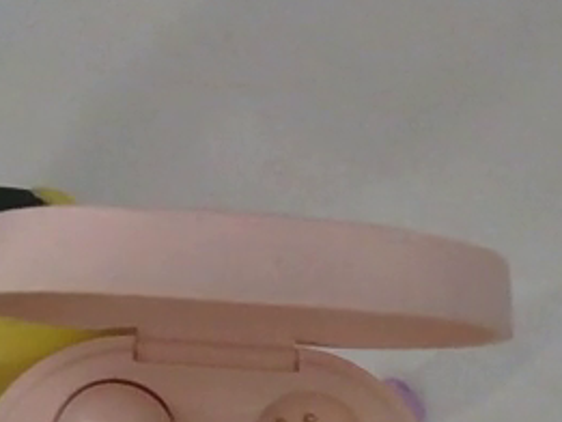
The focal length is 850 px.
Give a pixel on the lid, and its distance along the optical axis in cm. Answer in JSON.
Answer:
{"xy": [231, 278], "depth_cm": 7.3}

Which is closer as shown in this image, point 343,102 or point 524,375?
point 524,375

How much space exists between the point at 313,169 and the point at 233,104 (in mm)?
50

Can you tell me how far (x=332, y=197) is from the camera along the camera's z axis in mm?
367

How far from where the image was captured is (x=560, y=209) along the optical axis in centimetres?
34.6

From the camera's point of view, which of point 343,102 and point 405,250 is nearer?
point 405,250

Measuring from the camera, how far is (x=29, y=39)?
42.4 centimetres

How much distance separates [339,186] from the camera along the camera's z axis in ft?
1.21

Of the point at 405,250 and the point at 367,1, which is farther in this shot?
the point at 367,1

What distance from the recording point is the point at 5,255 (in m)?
0.07

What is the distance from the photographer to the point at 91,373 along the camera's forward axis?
0.10m

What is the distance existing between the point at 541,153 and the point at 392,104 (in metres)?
0.07

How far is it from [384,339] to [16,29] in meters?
0.38

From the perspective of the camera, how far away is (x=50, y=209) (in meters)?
0.07

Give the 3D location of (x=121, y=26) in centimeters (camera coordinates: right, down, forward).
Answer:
(-7.8, -8.9, 41.5)

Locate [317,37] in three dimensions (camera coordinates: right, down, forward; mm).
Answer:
(16, -78, 391)

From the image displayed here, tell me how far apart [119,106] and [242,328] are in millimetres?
326

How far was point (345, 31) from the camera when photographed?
39.0cm
